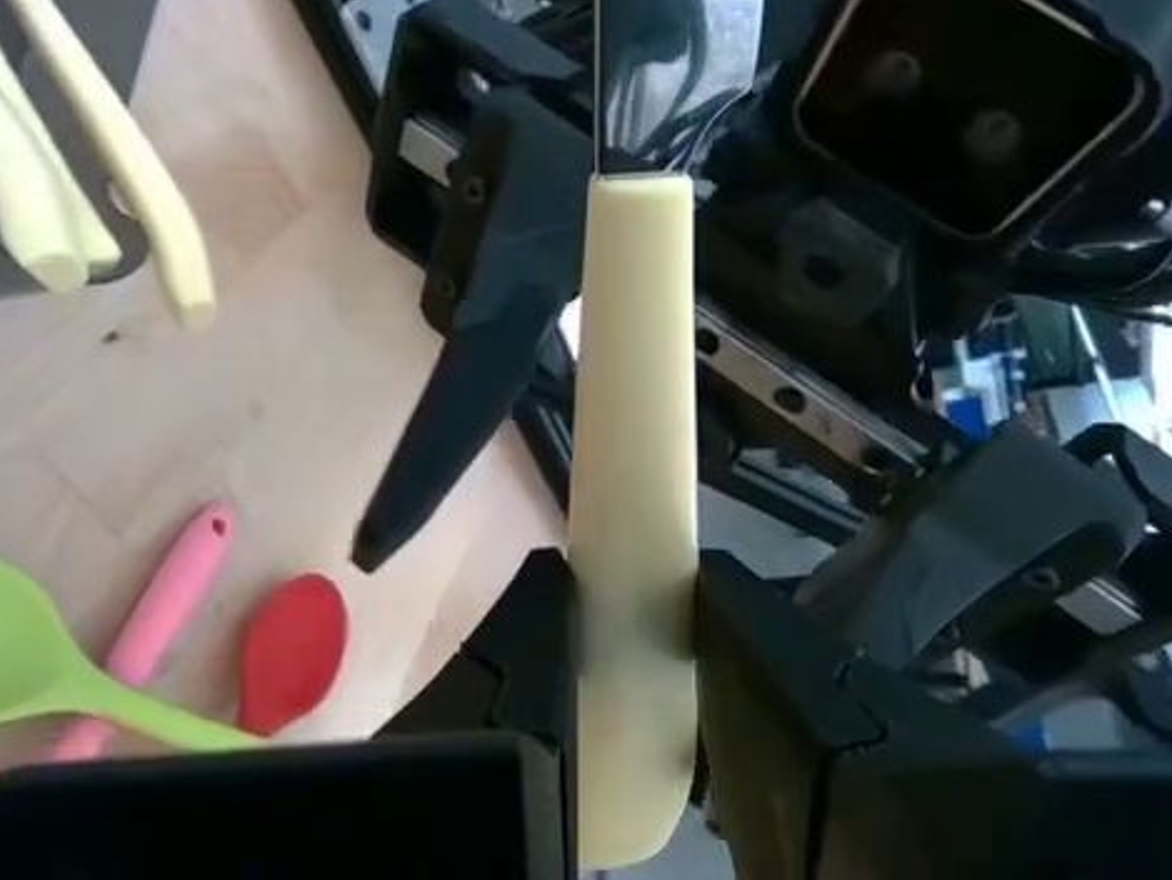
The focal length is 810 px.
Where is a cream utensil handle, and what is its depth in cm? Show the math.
Location: (633, 483)
Endpoints: (568, 521), (695, 521)
Apparent span = 695 - 568 = 127 px
Actual span: about 1.5 cm
Distance from the camera = focal length * actual span / apparent span = 810 * 1.5 / 127 = 9.6 cm
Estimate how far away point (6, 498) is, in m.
0.23
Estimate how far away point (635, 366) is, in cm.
9.3
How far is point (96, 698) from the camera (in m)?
0.22
